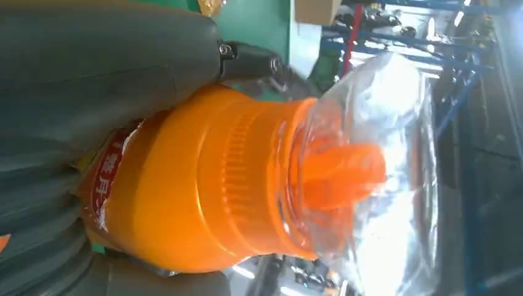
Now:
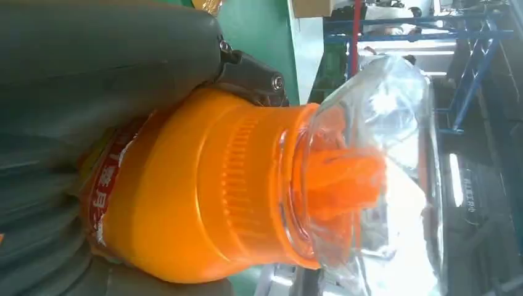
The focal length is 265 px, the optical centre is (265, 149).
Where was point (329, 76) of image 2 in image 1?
[320, 81]
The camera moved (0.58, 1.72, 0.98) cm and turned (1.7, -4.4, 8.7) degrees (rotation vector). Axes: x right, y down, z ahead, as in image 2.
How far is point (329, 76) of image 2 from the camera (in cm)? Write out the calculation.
Match in image 1: (320, 81)
Lens distortion: small
Without the rotation = (320, 81) rotated by (-1.7, 4.4, -8.7) degrees = (330, 79)
Disparity in y = 79 − 76 = 3 px, too small to triangulate
Depth ≈ 216.8 cm
